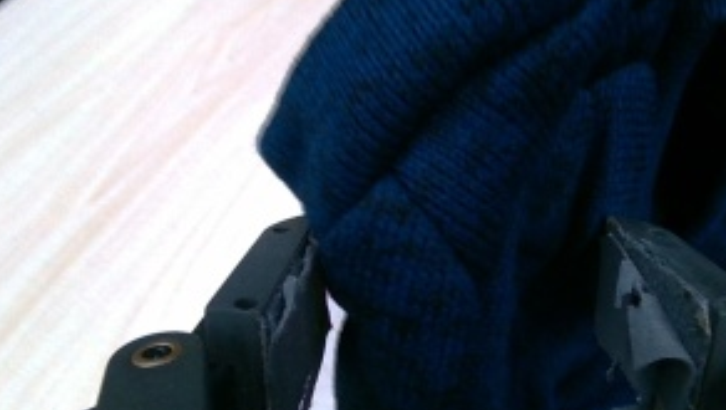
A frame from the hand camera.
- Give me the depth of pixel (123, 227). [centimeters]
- 24.9 centimeters
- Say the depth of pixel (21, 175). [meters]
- 0.280 meters
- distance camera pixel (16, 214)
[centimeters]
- 26.6 centimeters
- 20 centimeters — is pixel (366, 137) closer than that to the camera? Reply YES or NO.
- YES
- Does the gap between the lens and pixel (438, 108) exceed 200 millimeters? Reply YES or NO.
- NO
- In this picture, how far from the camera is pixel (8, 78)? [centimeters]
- 32.5 centimeters
